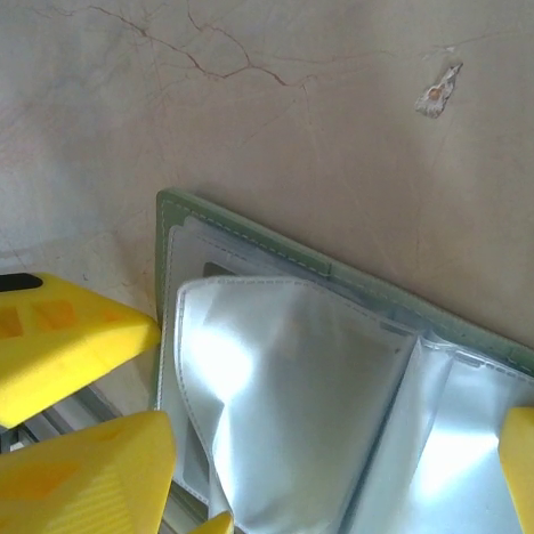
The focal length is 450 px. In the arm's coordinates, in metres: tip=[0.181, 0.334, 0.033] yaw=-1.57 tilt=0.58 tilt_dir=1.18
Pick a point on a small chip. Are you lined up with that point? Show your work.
Small chip: at (438, 89)
Where the gripper would land: (370, 398)
Offset right in the picture ≈ 0.012 m
Offset up in the picture ≈ 0.069 m
Picture right, in the arm's axes = (cos(yaw), sin(yaw)) = (cos(-1.57), sin(-1.57)) = (0.001, -1.000)
Picture up, in the arm's axes = (-sin(yaw), cos(yaw)) = (1.000, 0.001)
Move = offset right · picture right + offset up · picture up = 0.012 · (0.001, -1.000) + 0.069 · (1.000, 0.001) = (0.069, -0.012) m
Goal = tip + move = (0.181, 0.334) + (0.069, -0.012) = (0.250, 0.322) m
Distance to move = √(0.069² + (-0.012)²) = 0.070 m
Lined up (within 0.02 m)? 0.070 ≥ 0.02, so no
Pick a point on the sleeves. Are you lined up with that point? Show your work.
Sleeves: at (290, 388)
Where the gripper would land: (370, 398)
Offset right in the picture ≈ -0.023 m
Offset up in the picture ≈ -0.004 m
Picture right, in the arm's axes = (cos(yaw), sin(yaw)) = (cos(-1.57), sin(-1.57)) = (0.001, -1.000)
Picture up, in the arm's axes = (-sin(yaw), cos(yaw)) = (1.000, 0.001)
Move = offset right · picture right + offset up · picture up = -0.023 · (0.001, -1.000) + (-0.004) · (1.000, 0.001) = (-0.004, 0.023) m
Goal = tip + move = (0.181, 0.334) + (-0.004, 0.023) = (0.177, 0.357) m
Distance to move = √((-0.004)² + 0.023²) = 0.023 m
Lined up (within 0.02 m)? 0.023 ≥ 0.02, so no
